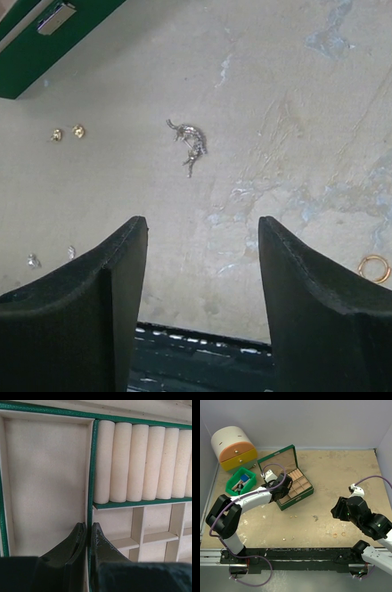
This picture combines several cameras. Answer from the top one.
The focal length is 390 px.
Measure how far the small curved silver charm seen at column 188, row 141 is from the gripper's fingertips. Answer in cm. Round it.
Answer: 20 cm
